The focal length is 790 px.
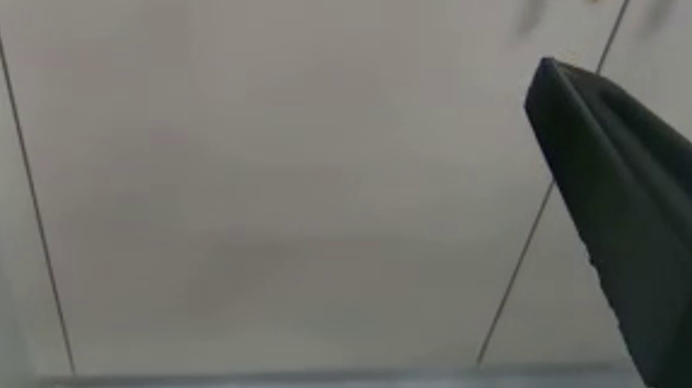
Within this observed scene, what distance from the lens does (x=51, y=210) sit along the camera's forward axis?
545 mm

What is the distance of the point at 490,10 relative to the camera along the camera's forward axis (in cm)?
49.9

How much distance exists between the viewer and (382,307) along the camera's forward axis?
2.378ft

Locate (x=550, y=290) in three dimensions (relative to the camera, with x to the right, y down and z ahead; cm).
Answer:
(17.5, 8.3, 75.4)

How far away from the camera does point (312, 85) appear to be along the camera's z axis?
1.680 ft

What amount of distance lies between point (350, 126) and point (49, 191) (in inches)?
8.49

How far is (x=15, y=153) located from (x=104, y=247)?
0.393 feet

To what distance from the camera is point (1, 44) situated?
0.434 meters

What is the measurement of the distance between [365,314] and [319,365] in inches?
3.36

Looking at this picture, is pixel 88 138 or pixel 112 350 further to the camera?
pixel 112 350

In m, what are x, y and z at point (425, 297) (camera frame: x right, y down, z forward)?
(0.065, 0.090, 0.727)

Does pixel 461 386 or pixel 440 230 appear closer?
pixel 440 230

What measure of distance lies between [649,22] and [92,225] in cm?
40.0

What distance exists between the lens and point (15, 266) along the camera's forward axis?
0.583 m

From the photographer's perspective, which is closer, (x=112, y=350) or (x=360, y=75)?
(x=360, y=75)

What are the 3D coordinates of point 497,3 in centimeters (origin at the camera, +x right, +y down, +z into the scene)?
(9.0, -11.6, 49.6)

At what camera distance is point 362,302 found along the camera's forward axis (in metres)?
0.716

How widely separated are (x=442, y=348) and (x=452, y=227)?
18.4 cm

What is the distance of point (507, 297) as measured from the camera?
2.464 ft

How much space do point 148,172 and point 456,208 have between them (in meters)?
0.244

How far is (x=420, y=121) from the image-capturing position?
55.9cm
